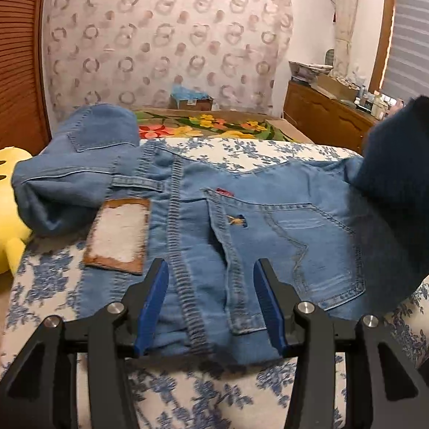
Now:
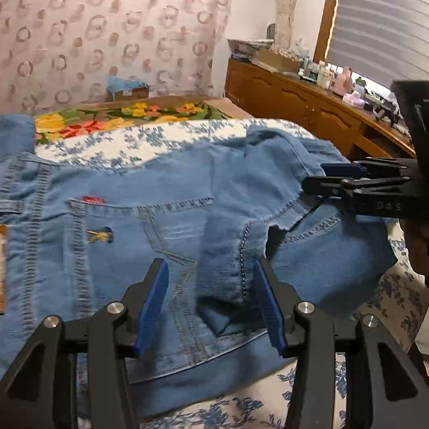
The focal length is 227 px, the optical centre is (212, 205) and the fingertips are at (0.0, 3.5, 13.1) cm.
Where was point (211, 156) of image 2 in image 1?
[306, 173]
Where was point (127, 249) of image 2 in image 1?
[258, 233]
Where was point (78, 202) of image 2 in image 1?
[214, 192]
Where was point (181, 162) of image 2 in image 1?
[282, 174]
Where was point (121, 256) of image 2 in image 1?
[254, 238]
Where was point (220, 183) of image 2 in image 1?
[316, 194]
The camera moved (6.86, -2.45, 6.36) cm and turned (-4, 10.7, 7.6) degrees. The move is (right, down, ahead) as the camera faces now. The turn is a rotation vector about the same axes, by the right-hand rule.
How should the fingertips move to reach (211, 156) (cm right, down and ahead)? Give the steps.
Match in image 1: (306, 173)
Lens distortion: too large to triangulate
Estimated depth ≈ 25.2 cm
Right of the camera = (x - centre x) · depth / focal length = (211 - 212) · 25.2 / 227 = -0.1 cm
Down from the camera = (y - centre y) · depth / focal length = (156 - 205) · 25.2 / 227 = -5.4 cm
From the fingertips = (right, down, depth) - fingertips = (-0.1, -5.4, 25.2) - (0.0, 3.5, 13.1) = (-0.1, -8.9, 12.1) cm
Would closing now pinch that exact spot? no
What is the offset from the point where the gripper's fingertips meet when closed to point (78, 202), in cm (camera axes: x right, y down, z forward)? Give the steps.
Match in image 1: (214, 192)
Lens distortion: too large to triangulate
Estimated depth ≈ 17.2 cm
Right of the camera ≈ -11.7 cm
Down from the camera ≈ -0.2 cm
From the fingertips = (right, down, depth) - fingertips = (-11.7, -0.2, 17.2) - (0.0, 3.5, 13.1) = (-11.7, -3.7, 4.1) cm
Would closing now pinch that exact spot? no
